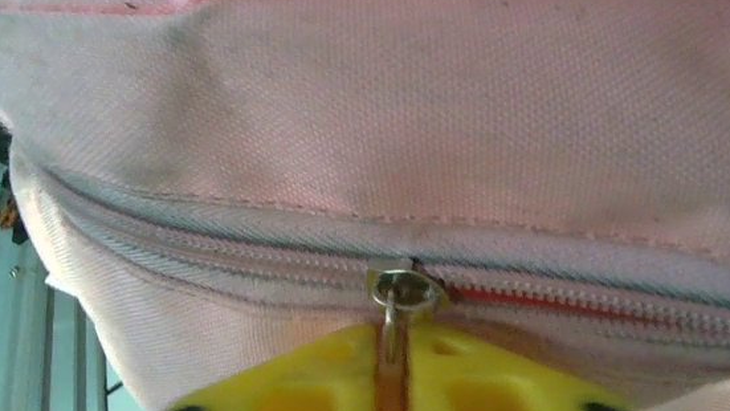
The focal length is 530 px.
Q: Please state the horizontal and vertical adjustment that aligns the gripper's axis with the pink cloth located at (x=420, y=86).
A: right by 4 mm, up by 47 mm
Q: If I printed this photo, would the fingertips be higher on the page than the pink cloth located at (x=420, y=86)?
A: no
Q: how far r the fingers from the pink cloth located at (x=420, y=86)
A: 48 mm
